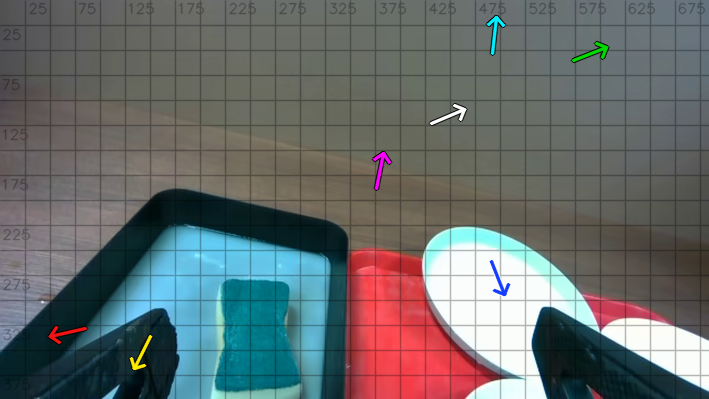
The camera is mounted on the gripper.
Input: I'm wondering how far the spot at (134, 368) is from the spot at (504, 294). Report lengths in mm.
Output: 392
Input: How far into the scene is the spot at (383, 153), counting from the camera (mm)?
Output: 627
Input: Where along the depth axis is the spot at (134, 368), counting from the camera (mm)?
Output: 79
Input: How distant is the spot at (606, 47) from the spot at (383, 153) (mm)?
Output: 369
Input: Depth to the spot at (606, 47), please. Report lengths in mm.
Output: 529
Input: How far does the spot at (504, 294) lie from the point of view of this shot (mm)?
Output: 400
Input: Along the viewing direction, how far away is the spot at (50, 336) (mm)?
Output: 217
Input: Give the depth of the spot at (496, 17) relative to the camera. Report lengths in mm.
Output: 510
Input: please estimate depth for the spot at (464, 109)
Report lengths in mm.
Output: 582
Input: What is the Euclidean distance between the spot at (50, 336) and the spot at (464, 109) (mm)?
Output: 565
